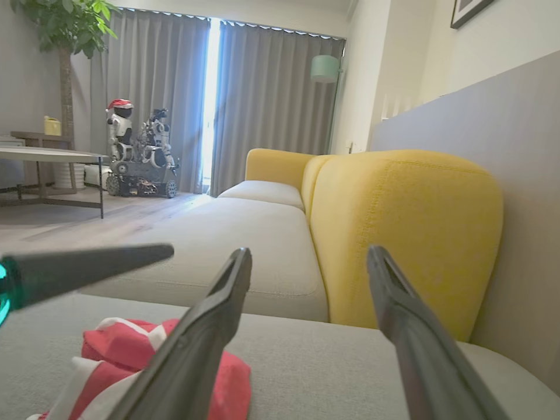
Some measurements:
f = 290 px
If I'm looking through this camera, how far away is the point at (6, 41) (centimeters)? 260cm.
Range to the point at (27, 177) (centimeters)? 259cm.
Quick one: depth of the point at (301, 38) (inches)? 142in.
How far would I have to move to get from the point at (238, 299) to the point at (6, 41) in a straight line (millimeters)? 3708mm.
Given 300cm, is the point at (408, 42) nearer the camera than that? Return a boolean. True
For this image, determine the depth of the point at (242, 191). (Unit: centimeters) 203cm.
